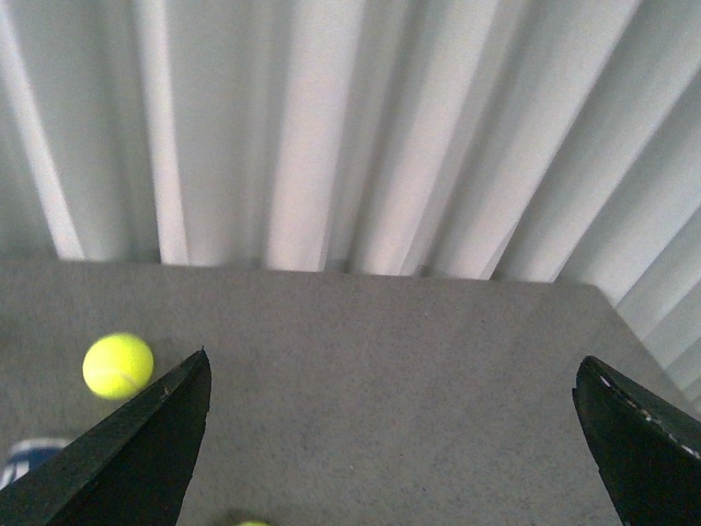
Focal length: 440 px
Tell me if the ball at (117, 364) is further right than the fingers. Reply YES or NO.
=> NO
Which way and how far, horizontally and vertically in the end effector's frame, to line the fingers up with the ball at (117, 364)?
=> left 24.4cm, then down 23.3cm
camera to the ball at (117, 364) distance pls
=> 43.7cm
